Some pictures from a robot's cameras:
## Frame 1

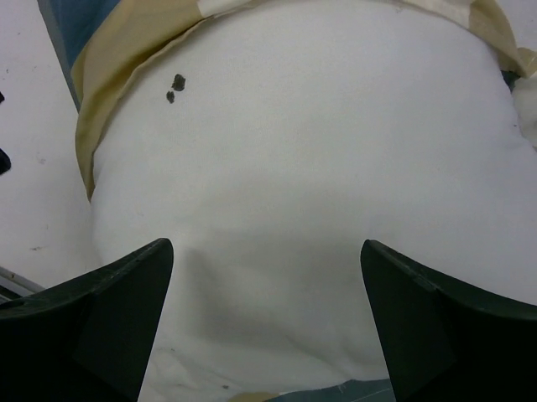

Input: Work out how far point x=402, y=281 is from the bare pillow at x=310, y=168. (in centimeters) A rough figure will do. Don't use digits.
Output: Seven centimetres
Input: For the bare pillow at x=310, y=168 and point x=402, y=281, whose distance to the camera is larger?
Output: The bare pillow at x=310, y=168
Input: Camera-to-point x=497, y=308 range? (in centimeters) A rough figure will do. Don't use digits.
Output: Seven centimetres
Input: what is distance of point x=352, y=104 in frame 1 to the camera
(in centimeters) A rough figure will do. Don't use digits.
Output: Sixteen centimetres
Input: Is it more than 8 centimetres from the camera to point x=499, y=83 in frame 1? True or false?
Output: True
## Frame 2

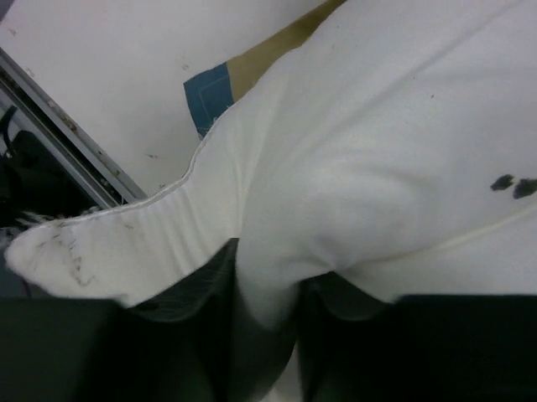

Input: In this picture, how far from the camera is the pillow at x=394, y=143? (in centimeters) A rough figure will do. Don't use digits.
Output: Twelve centimetres
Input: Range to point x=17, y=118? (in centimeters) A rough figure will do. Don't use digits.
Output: Forty-one centimetres
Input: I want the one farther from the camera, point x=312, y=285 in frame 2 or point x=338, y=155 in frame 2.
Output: Point x=338, y=155 in frame 2
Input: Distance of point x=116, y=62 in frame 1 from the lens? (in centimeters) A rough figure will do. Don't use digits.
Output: Eighteen centimetres
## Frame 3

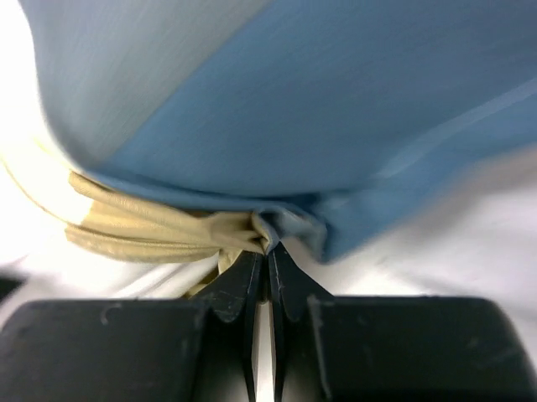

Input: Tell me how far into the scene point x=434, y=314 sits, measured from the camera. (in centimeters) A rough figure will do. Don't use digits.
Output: Three centimetres
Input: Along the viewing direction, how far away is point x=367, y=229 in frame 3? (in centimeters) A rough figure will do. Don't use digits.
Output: Sixteen centimetres
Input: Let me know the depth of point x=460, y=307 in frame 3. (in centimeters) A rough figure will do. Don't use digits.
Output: Three centimetres
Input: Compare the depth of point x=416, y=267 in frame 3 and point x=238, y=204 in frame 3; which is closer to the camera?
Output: Point x=238, y=204 in frame 3
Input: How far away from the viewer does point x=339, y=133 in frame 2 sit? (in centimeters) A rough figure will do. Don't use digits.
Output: Thirteen centimetres
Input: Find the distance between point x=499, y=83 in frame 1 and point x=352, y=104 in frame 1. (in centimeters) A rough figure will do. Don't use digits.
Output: Nine centimetres
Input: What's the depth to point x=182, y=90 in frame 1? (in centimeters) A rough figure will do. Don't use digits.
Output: Seventeen centimetres
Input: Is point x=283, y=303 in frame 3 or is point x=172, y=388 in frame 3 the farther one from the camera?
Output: Point x=283, y=303 in frame 3
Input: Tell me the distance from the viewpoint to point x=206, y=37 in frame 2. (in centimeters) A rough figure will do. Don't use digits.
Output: Thirty-four centimetres
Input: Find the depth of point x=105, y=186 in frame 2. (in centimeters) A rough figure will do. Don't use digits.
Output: Thirty-seven centimetres
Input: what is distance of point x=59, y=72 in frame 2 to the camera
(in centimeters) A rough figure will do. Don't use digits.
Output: Thirty-nine centimetres
